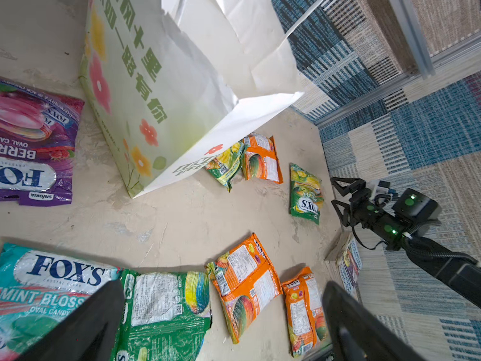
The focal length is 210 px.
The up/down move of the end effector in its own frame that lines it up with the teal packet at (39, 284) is 11.5 centimeters down.
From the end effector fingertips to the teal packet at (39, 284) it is 24.7 centimeters.
